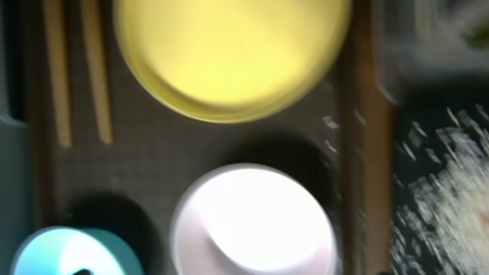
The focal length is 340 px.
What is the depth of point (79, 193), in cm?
33.4
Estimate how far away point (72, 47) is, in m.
0.323
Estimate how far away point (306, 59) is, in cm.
26.7
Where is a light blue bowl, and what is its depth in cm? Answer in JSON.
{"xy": [61, 250], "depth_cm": 32.8}
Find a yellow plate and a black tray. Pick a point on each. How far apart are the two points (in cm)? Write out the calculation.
Yellow plate: pixel (228, 49), depth ≈ 28.5 cm
Black tray: pixel (112, 187), depth ≈ 32.5 cm
Gap in the image plane ≈ 16.1 cm
Depth gap = 32.5 − 28.5 = 4.0 cm
Straight-line distance = √(gap in the image plane² + depth gap²) = √(16.1² + 4.0²) = 16.6 cm
